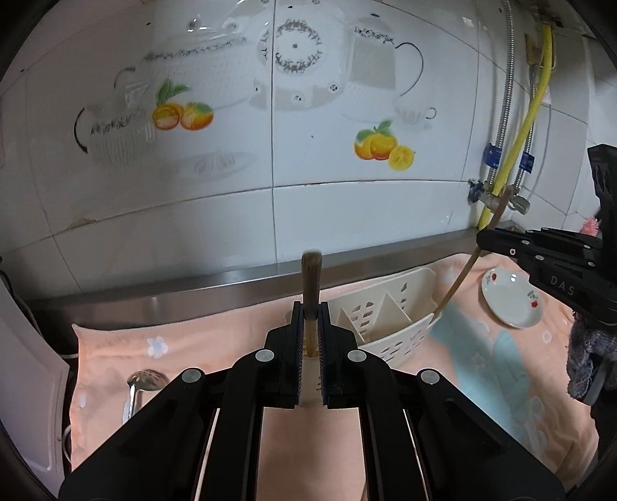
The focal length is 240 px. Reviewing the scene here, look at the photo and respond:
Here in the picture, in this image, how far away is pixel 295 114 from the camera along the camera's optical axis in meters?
0.222

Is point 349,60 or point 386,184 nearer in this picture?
point 349,60

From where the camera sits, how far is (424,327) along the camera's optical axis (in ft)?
0.767

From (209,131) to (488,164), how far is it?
44.1 centimetres

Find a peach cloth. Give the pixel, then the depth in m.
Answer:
(239,335), 0.304 m

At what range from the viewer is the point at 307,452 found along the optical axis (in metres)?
0.206

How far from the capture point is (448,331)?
0.358m

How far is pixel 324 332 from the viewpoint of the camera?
94 mm

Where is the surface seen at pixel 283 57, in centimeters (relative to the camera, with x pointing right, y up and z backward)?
(-2.7, 19.3, -18.0)

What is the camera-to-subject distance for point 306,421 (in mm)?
242

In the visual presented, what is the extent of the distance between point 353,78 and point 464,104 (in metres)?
0.204

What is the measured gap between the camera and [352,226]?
333 mm

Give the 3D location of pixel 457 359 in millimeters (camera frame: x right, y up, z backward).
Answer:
(243, -183, -309)

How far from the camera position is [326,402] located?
6.8 cm

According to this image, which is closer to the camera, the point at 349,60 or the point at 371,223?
the point at 349,60

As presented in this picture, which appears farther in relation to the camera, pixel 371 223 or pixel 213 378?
pixel 371 223

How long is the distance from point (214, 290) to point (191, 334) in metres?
0.086

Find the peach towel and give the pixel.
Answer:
[501,370]

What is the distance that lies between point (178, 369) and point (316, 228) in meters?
0.287
